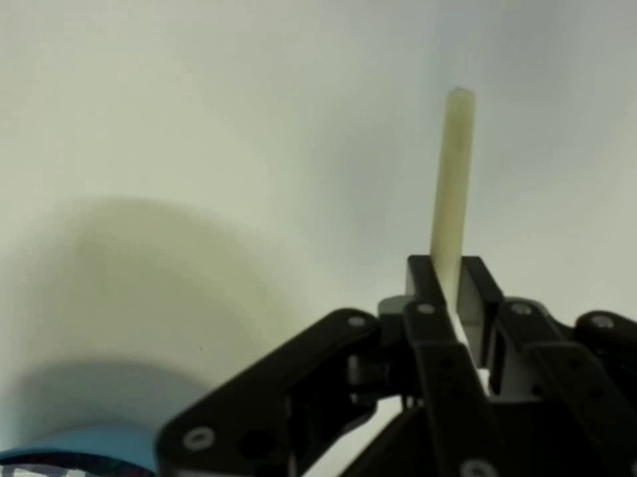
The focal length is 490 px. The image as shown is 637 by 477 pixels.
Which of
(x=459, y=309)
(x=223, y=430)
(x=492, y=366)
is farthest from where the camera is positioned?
(x=459, y=309)

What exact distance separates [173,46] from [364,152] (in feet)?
0.388

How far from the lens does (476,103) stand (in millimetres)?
280

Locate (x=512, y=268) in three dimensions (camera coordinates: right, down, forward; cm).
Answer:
(12.3, 1.9, 30.0)

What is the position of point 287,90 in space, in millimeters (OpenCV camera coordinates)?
(-17, -83, 275)

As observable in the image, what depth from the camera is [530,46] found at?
274 millimetres

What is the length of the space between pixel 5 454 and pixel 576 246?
0.337m

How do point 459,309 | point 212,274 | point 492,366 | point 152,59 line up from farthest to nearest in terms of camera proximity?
point 212,274 > point 152,59 > point 459,309 > point 492,366

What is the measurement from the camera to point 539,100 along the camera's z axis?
0.919ft

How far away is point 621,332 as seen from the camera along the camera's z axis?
111 mm

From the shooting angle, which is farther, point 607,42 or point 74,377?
point 74,377

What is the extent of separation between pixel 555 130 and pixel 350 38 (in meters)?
0.133

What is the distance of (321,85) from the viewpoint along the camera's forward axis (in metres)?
0.275

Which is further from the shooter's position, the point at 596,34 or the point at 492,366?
the point at 596,34

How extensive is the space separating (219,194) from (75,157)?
8.0 centimetres

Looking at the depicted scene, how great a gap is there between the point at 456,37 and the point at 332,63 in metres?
0.072

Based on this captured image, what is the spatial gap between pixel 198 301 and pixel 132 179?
79 millimetres

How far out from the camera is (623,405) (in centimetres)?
8.2

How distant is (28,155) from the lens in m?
0.278

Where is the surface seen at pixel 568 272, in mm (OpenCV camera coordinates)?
(161, 22, 301)

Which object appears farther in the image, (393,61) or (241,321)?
(241,321)

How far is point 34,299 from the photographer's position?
0.294 m

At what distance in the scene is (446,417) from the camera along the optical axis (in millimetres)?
79
